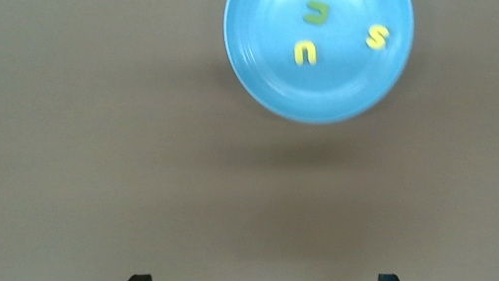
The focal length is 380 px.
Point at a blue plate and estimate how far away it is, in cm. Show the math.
Pixel: (319, 20)
Opposite edges: (224, 25), (412, 25)
Apparent span = 412 - 224 = 188 px
Physical span ~ 19.5 cm
Depth = focal length * physical span / apparent span = 380 * 19.5 / 188 = 39.4 cm
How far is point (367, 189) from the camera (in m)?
0.485
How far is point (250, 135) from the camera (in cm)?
46.3
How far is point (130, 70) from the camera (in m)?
0.439
